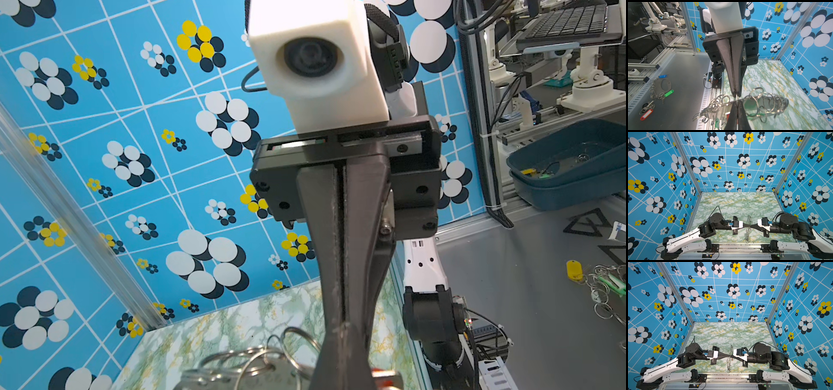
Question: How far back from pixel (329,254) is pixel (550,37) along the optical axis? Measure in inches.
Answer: approx. 13.2in

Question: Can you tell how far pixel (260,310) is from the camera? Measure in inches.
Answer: approx. 30.5in

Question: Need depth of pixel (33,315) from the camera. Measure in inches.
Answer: approx. 26.9in

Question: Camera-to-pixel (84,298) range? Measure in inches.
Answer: approx. 30.9in

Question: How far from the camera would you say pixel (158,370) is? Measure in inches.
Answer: approx. 29.2in

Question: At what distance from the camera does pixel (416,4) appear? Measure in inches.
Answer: approx. 21.3in

